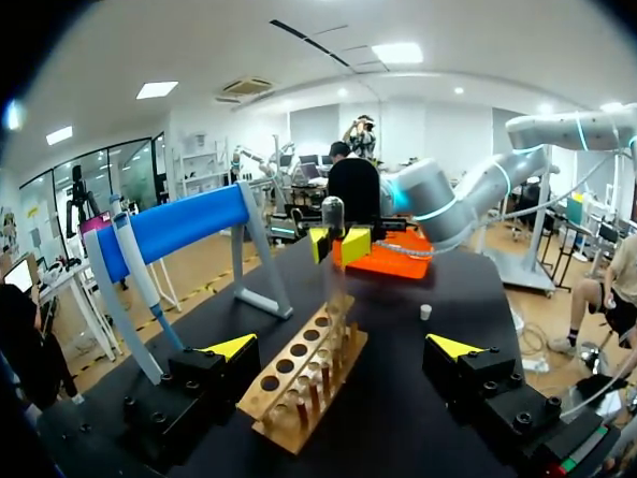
<question>How far does pixel [394, 138] sit from pixel [382, 144]? I need it in metres.</question>
<answer>0.32</answer>
<question>From where this photo was taken, how far away is pixel [382, 144]? I need it in metres.</question>
<answer>4.79</answer>
<question>Is pixel [377, 327] farther from the camera than pixel [281, 212]? Reply YES or NO.</question>
<answer>NO</answer>
